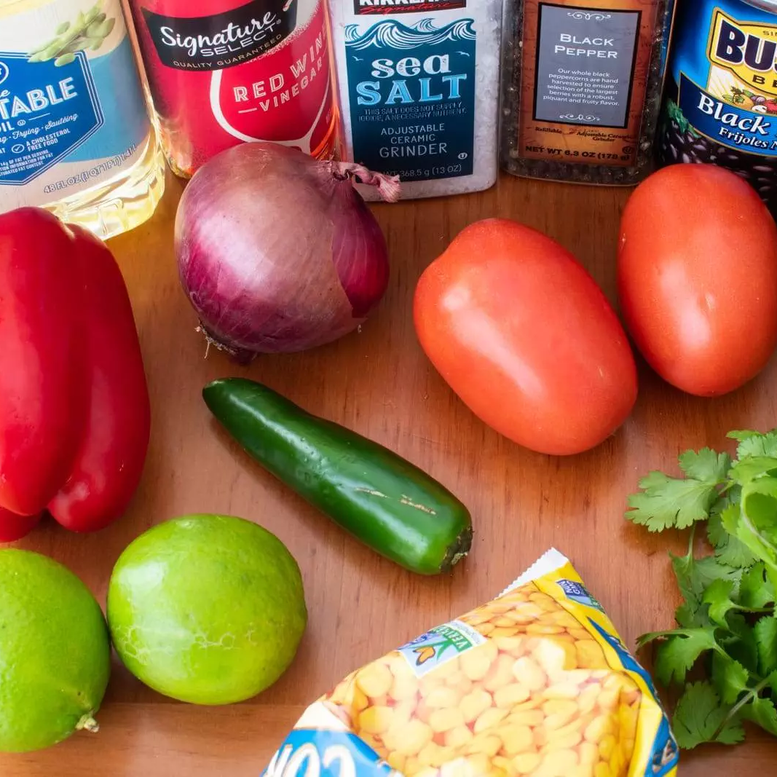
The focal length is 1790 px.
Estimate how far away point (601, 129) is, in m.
0.590
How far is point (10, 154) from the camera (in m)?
0.548
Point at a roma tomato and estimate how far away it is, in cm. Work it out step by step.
Pixel: (525, 338)
Edge pixels: (450, 245), (606, 436)
Apparent size = √((606 − 450)² + (436 − 245)²) = 247 px
Physical size ≈ 7.2 cm
Depth = focal length × physical size ÷ apparent size = 1790 × 7.2 ÷ 247 = 52.2 cm
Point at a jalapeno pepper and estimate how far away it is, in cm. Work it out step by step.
Pixel: (348, 478)
Edge pixels: (208, 384), (464, 555)
Apparent size = √((464 − 208)² + (555 − 384)²) = 308 px
Physical size ≈ 9.0 cm
Depth = focal length × physical size ÷ apparent size = 1790 × 9.0 ÷ 308 = 52.3 cm
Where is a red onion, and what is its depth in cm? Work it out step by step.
Pixel: (279, 250)
Edge pixels: (176, 250), (386, 250)
Apparent size = 386 − 176 = 210 px
Physical size ≈ 6.2 cm
Depth = focal length × physical size ÷ apparent size = 1790 × 6.2 ÷ 210 = 52.8 cm
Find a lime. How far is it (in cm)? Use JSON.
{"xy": [10, 650], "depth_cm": 46.6}
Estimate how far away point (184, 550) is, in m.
0.483
